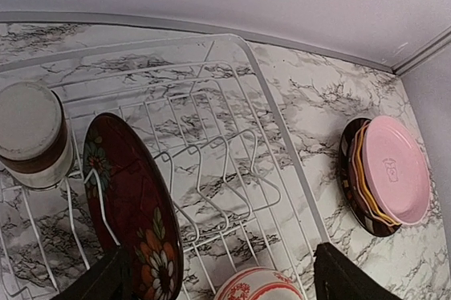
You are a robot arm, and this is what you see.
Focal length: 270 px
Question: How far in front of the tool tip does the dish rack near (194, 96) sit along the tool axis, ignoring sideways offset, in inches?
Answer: Approx. 11.1 inches.

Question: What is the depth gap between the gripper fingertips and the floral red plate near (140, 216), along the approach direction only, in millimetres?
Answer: Approx. 68 millimetres.

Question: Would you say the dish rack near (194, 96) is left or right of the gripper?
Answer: Left.

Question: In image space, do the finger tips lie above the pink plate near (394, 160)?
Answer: No.

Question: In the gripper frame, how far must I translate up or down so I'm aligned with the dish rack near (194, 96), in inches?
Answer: 1.2 inches down.

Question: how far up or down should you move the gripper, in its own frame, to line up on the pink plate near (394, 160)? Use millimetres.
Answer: 148 millimetres down.

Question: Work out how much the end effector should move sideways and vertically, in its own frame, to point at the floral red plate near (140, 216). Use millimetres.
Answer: 56 millimetres to the left, 45 millimetres down.

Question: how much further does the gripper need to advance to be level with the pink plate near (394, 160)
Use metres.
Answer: Approx. 0.288 metres.

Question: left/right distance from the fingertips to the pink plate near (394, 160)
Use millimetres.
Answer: 311 millimetres to the right.

